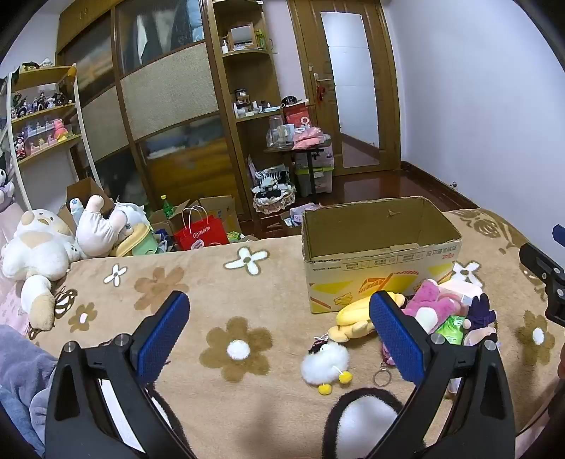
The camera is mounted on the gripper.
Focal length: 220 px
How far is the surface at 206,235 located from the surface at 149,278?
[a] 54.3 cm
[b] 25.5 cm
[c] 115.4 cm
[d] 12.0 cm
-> a
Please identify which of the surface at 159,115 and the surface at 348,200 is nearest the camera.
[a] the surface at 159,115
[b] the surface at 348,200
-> a
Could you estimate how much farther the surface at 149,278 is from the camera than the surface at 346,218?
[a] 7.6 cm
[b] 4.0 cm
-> a
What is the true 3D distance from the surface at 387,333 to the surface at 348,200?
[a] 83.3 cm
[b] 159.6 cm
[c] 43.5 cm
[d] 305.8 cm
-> b
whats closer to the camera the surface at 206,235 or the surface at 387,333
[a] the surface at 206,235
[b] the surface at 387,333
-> b
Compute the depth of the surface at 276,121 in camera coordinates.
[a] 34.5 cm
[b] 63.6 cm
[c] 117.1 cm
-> c
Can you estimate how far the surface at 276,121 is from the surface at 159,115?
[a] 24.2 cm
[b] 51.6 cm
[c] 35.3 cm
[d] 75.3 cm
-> d
